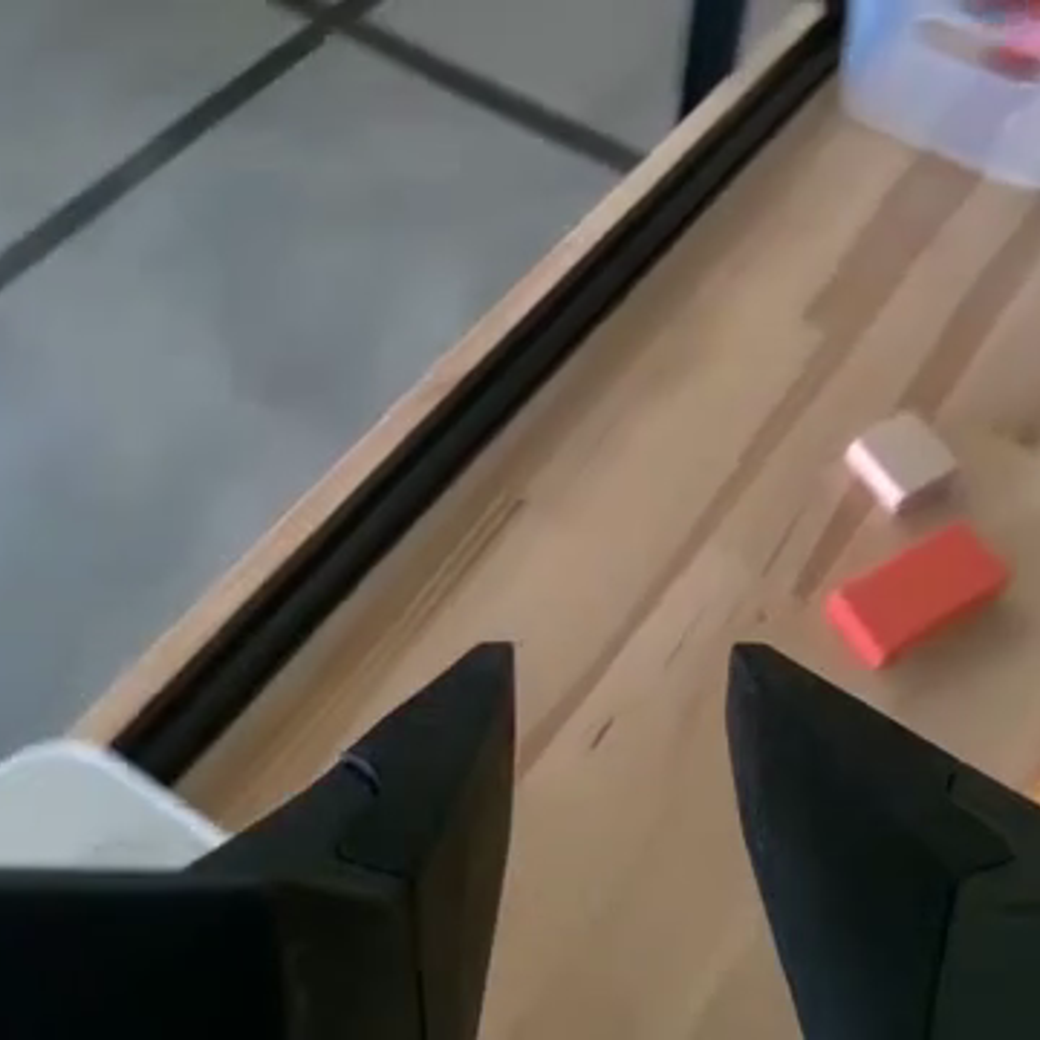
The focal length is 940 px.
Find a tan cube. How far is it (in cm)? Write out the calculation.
Location: (899, 463)
Edges: (872, 426), (929, 496)
Span in pixels = sqrt((929 - 872)**2 + (496 - 426)**2) = 90 px
True span ~ 3.5 cm
Depth = focal length * true span / span in pixels = 940 * 3.5 / 90 = 36.6 cm
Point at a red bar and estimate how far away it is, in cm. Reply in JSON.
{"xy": [914, 593], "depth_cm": 33.5}
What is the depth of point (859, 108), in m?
0.471
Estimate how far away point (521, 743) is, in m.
0.329
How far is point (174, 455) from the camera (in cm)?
142.1
